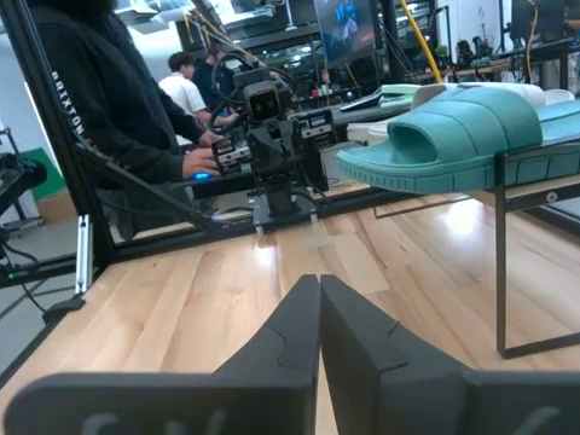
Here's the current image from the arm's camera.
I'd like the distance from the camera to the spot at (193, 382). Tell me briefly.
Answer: Estimated at 34 millimeters.
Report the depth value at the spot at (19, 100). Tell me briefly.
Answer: Looks like 5022 millimeters.
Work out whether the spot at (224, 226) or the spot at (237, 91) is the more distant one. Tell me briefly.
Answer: That's the spot at (224, 226).
